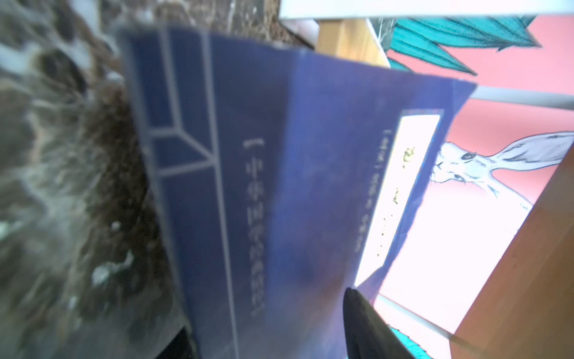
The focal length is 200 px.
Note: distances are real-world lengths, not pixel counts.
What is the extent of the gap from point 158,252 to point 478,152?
43.6 cm

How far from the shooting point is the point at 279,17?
0.100m

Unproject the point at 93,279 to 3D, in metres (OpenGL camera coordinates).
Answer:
(-0.063, -0.029, -0.066)

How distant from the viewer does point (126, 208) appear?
0.069 metres

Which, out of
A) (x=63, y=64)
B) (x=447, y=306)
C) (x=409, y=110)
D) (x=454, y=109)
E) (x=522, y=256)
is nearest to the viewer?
(x=63, y=64)

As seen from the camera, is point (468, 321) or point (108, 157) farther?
point (468, 321)

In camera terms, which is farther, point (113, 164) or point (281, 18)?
point (281, 18)

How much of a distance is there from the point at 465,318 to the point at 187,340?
1.138 ft

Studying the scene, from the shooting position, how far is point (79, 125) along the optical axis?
5.3 centimetres

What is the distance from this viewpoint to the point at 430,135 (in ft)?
0.359

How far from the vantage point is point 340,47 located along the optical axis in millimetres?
91

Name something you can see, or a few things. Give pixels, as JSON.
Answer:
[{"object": "yellow label", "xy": [397, 197]}]

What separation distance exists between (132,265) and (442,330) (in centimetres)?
38.3

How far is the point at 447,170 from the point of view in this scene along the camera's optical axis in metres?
0.343

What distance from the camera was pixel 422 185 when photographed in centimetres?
13.2

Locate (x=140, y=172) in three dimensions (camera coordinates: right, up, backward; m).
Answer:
(-0.049, 0.004, -0.069)

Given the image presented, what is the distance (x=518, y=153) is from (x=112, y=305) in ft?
1.554

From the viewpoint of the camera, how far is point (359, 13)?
0.263 feet
